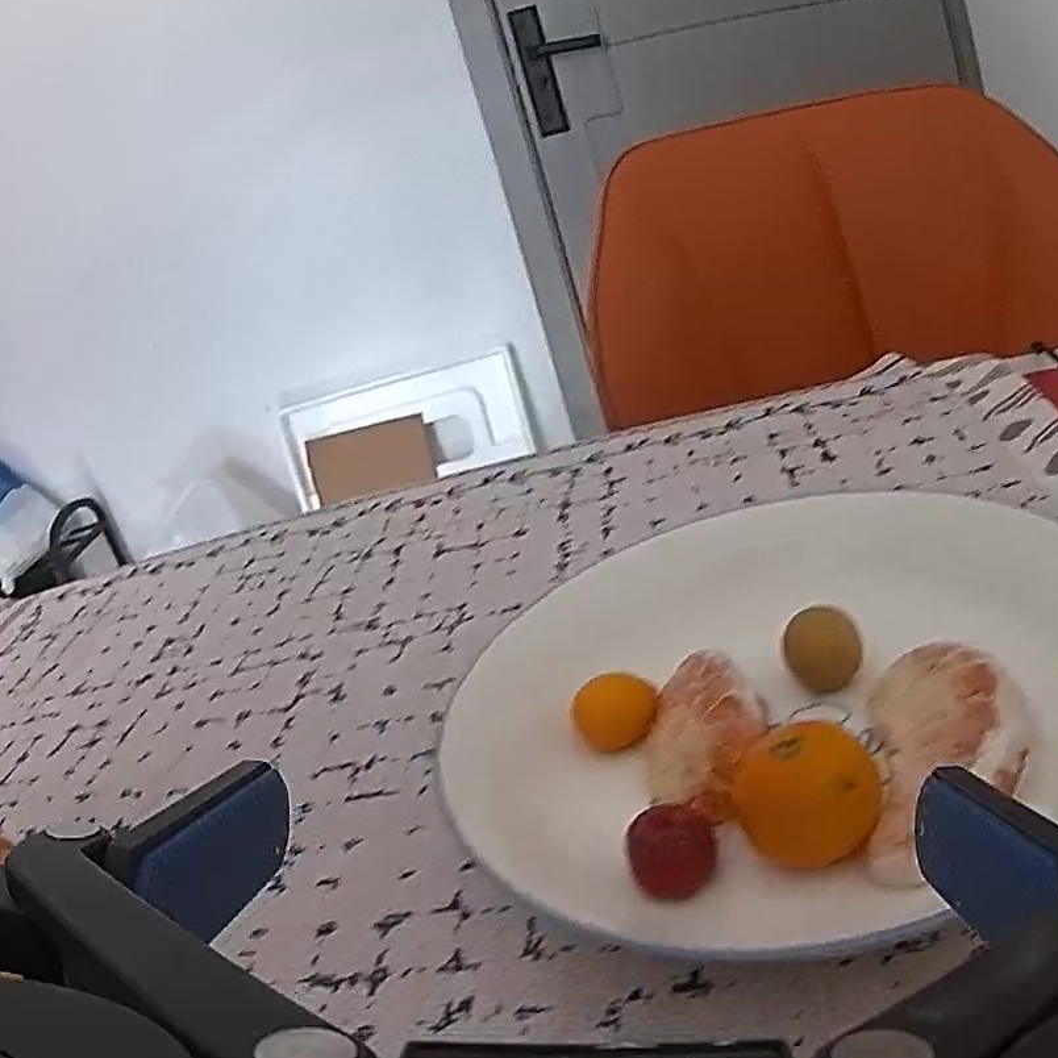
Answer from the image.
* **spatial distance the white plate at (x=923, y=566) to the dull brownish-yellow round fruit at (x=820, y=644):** 53 millimeters
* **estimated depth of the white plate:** 321 millimeters
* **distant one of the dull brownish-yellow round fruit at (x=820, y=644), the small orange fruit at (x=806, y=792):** the dull brownish-yellow round fruit
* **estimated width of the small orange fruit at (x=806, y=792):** 36 millimeters
